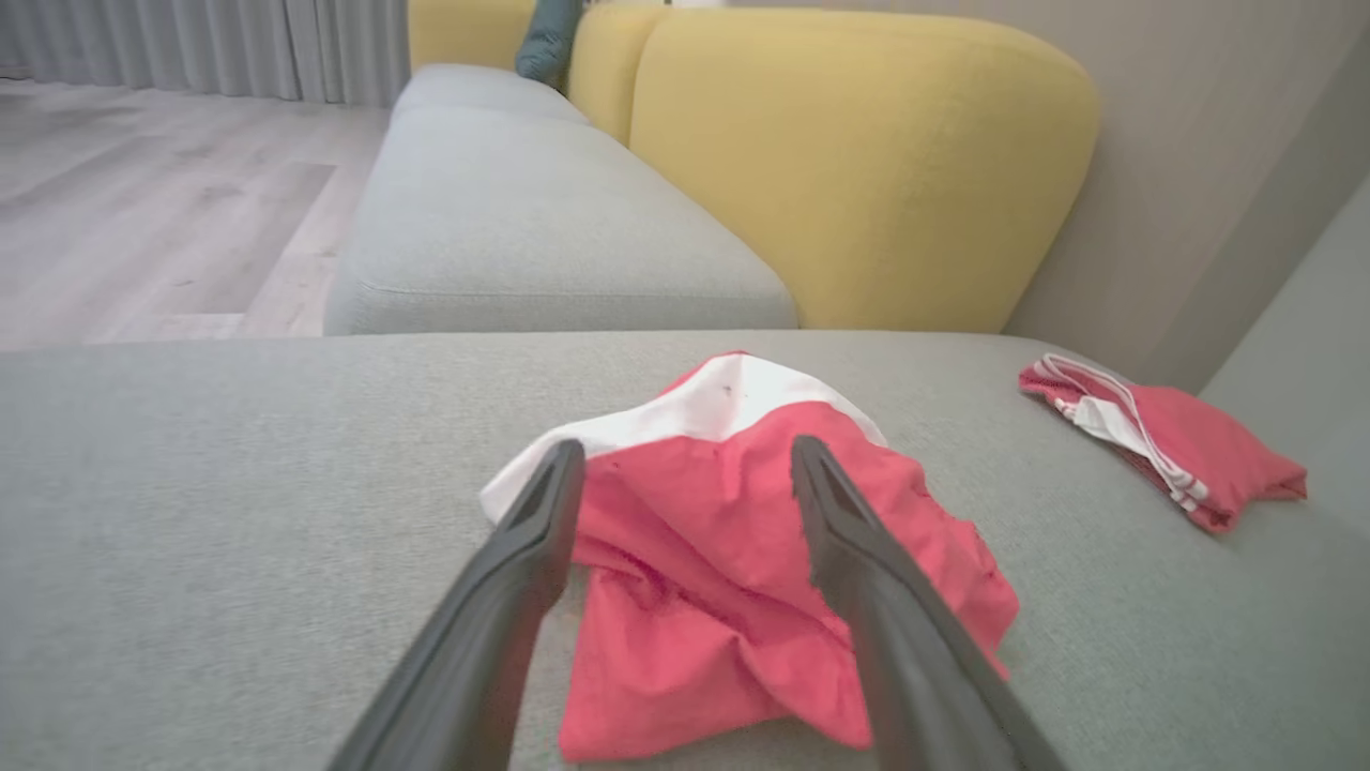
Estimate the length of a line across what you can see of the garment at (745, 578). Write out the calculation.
Real size ≈ 12.0 cm
Edge pixels: (663, 394), (811, 724)
Size in pixels = √((811 − 663)² + (724 − 394)²) = 362 px
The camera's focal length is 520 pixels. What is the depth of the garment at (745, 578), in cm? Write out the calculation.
Depth = focal length × real size ÷ size in pixels = 520 × 12.0 ÷ 362 = 17.2 cm
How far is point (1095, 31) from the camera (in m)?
0.659
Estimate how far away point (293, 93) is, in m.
2.795
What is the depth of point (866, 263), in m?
0.659
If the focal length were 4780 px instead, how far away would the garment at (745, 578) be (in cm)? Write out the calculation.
Depth = focal length × real size ÷ size in pixels = 4780 × 12.0 ÷ 362 = 158.5 cm
